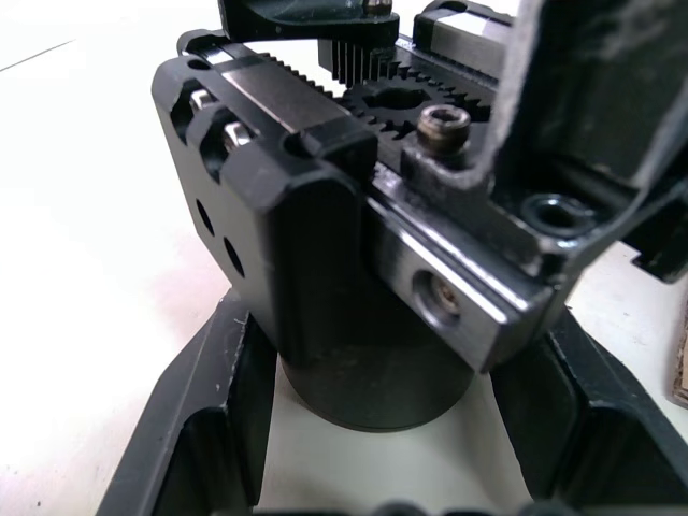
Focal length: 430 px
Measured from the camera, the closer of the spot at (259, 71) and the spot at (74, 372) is the spot at (259, 71).
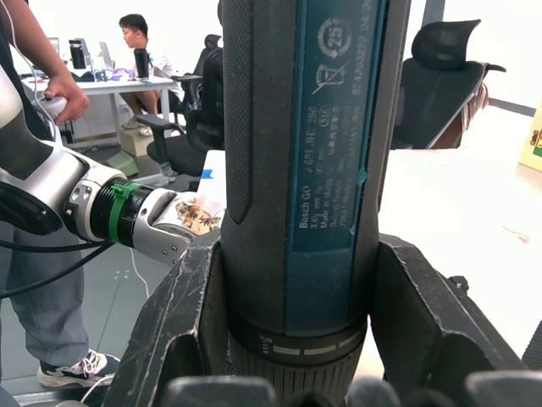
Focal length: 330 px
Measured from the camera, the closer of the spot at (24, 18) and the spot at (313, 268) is the spot at (313, 268).
